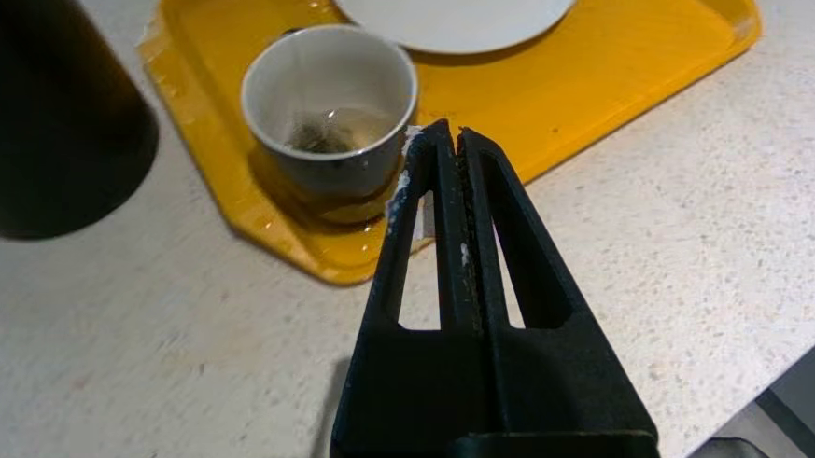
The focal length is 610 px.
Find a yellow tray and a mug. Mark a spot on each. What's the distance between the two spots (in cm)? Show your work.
Yellow tray: at (640, 13), depth ≈ 47.5 cm
Mug: at (330, 105), depth ≈ 36.6 cm
Difference across the image ≈ 24.4 cm
Depth difference = 47.5 − 36.6 = 10.9 cm
Straight-line distance = √(difference across the image² + depth difference²) = √(24.4² + 10.9²) = 26.7 cm
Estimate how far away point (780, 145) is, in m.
0.406
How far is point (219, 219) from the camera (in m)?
0.380
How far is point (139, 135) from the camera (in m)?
0.390
